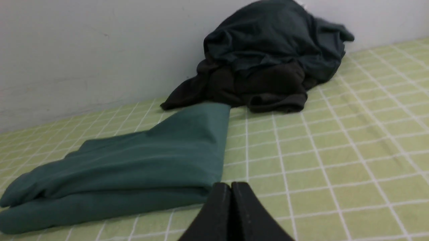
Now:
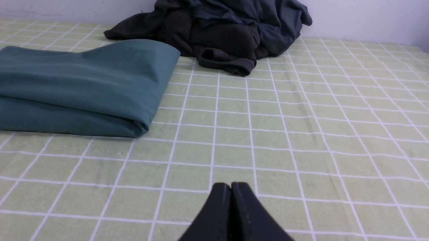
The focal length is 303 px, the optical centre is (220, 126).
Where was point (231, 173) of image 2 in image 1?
[315, 222]
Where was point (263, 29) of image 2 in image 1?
[304, 61]
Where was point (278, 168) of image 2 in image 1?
[365, 205]
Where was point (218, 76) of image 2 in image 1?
[273, 118]
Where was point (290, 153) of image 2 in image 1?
[375, 185]
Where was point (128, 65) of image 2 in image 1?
[187, 132]
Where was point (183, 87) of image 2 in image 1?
[241, 139]
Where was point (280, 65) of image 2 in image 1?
[334, 90]
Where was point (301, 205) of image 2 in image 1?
out of view
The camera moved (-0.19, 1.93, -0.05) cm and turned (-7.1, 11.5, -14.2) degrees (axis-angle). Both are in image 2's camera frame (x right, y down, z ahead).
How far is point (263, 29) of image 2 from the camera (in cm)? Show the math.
Same point in image 1: (304, 61)
Lens distortion: small
Without the rotation = (304, 61) rotated by (7.1, -11.5, 14.2) degrees = (261, 39)
Shift in y = 39 - 29 = 10 px
Pixels from centre = 39 - 126 = -87 px
Depth = (focal length × move down - pixels from centre × move ahead) / shift = (303 × 1.93 - (-87) × (-0.05)) / 10 = (584.79 - 4.35) / 10 = 580.44 / 10 = 58.0 cm
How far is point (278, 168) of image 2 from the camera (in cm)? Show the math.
Same point in image 1: (365, 205)
Lens distortion: small
Without the rotation = (365, 205) rotated by (7.1, -11.5, 14.2) degrees = (277, 185)
Shift in y = 185 - 168 = 17 px
Pixels from centre = 185 - 126 = 59 px
Depth = (focal length × move down - pixels from centre × move ahead) / shift = (303 × 1.93 - 59 × (-0.05)) / 17 = (584.79 - (-2.95)) / 17 = 587.74 / 17 = 34.6 cm
